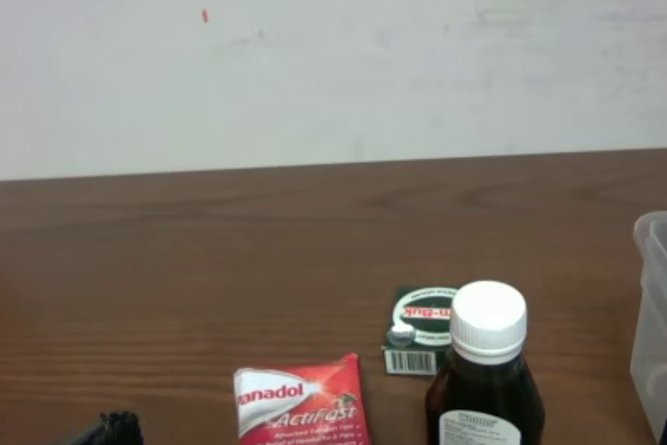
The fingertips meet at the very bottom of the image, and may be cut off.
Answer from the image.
To reach the white cap, the hand has to go right.
Along the tool axis, the small green box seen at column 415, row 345 sits beyond the tool tip by 7.6 inches.
Compared with the jaws, the small green box is off to the right.
